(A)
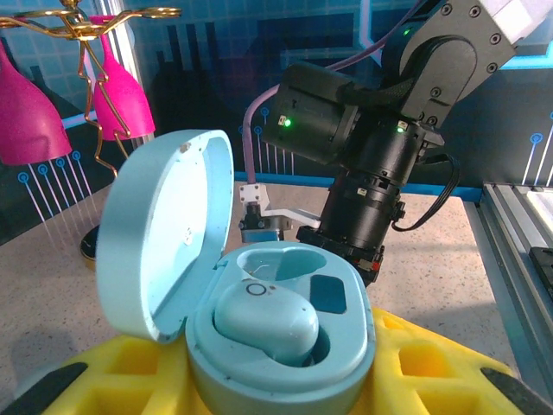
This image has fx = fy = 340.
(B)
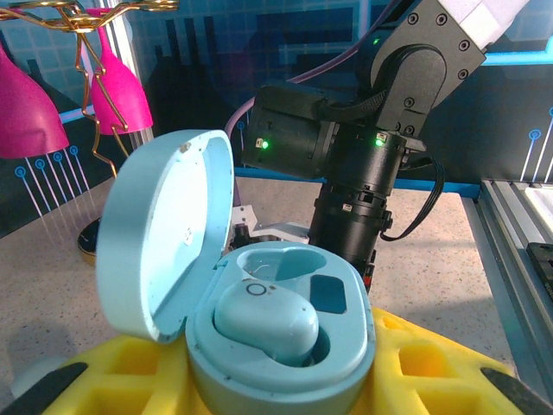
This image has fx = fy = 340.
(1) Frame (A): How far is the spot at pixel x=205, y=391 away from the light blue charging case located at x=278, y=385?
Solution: 1.6 cm
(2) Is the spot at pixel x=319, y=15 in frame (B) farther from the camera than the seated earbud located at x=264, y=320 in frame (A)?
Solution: yep
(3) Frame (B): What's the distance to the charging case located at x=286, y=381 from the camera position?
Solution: 6.0 cm
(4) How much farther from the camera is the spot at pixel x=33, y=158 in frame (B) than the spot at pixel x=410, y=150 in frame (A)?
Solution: 31.9 cm
